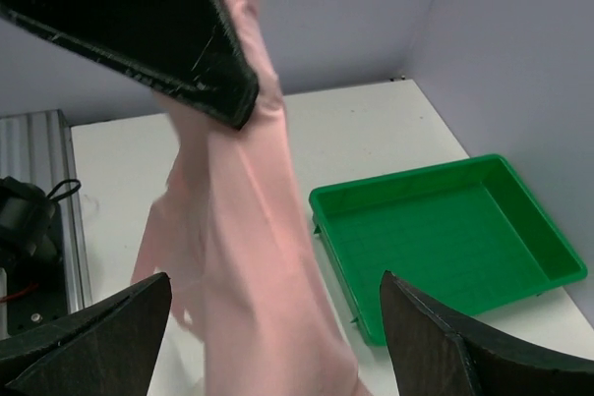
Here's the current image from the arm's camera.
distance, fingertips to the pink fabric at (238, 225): 0.047 meters
